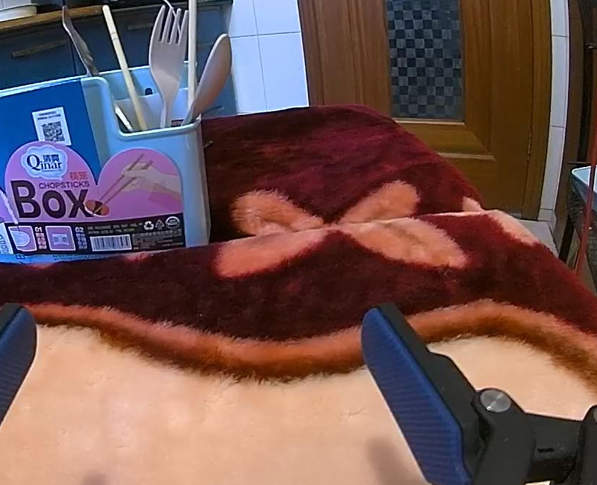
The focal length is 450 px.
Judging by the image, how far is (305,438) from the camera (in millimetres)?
150

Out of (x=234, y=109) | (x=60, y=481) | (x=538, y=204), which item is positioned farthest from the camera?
(x=234, y=109)

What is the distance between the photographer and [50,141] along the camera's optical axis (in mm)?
224

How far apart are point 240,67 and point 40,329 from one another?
1539 millimetres

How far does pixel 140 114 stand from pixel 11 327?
227mm

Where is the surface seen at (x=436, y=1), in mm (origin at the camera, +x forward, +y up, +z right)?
(1237, 737, 481)

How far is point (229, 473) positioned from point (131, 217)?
17.6 centimetres

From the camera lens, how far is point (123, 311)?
8.45 inches

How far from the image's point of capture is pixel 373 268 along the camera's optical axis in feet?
0.79

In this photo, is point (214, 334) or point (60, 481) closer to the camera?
point (60, 481)

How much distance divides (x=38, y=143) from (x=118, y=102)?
73 mm

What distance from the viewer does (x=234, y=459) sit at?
0.14 m

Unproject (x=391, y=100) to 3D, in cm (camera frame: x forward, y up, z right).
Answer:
(145.2, 46.9, 33.4)

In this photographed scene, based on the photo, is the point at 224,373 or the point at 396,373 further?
the point at 224,373

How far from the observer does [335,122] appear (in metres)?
0.49

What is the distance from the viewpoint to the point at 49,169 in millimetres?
232

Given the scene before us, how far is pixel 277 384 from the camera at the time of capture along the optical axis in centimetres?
17.3

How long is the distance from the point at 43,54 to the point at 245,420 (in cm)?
93.0

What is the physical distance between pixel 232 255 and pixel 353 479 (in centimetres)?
15.5

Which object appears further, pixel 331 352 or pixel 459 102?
pixel 459 102

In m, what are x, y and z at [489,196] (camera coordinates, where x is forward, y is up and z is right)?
(1.489, 0.142, 0.692)

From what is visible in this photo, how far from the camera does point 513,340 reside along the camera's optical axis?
0.18 meters

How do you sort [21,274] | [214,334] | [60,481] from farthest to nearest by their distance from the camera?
[21,274]
[214,334]
[60,481]
